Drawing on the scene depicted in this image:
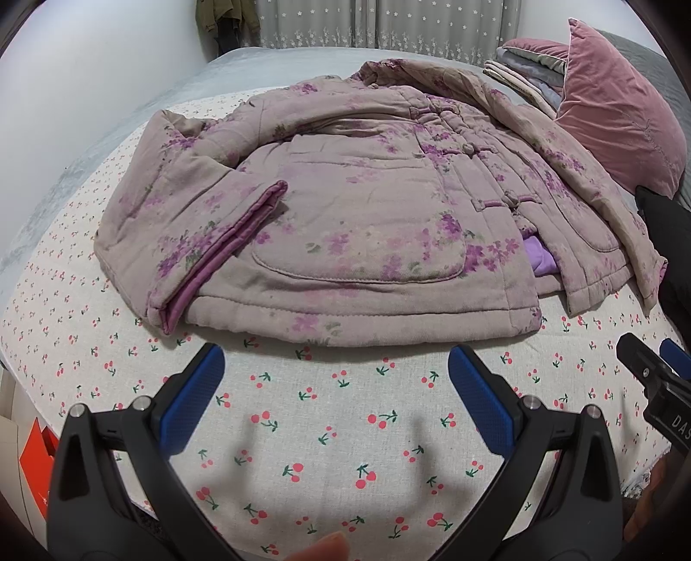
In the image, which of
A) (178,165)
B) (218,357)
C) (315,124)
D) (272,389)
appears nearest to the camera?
(218,357)

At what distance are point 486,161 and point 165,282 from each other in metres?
0.394

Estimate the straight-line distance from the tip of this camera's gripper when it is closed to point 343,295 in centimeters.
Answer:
6.0

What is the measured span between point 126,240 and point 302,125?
0.874 feet

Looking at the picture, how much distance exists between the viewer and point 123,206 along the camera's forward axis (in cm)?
22.5

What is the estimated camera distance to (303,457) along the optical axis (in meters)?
0.144

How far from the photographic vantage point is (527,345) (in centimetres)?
19.3

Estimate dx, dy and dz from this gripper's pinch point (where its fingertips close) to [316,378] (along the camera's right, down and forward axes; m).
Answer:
(-0.013, 0.033, 0.046)

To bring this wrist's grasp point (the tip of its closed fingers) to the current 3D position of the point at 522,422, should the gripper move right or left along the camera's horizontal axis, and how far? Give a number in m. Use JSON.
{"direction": "right", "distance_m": 0.056}

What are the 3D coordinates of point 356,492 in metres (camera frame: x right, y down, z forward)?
(0.013, 0.134, 0.130)

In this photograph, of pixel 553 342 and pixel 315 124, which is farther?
pixel 315 124

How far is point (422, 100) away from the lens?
0.363 m

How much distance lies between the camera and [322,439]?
0.151 metres

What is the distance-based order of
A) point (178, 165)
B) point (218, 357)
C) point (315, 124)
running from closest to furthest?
point (218, 357) → point (178, 165) → point (315, 124)

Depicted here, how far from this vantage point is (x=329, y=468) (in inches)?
5.51

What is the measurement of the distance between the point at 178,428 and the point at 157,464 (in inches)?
0.96

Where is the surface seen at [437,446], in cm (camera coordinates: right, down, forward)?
(6.9, 11.3, 14.7)

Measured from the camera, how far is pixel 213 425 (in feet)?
0.501

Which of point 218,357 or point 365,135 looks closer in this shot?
point 218,357

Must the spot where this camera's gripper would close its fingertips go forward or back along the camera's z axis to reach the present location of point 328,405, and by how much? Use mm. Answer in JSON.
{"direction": "forward", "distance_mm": 35}

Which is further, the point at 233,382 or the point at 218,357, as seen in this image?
the point at 233,382

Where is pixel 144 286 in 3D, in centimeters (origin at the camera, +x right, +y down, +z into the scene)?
(-15.9, 0.5, 18.3)

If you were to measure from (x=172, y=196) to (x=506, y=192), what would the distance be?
1.247 feet

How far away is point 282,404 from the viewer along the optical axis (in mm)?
165

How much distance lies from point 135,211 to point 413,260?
28.6cm

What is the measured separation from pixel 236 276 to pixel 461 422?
19.3cm

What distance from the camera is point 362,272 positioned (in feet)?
0.627
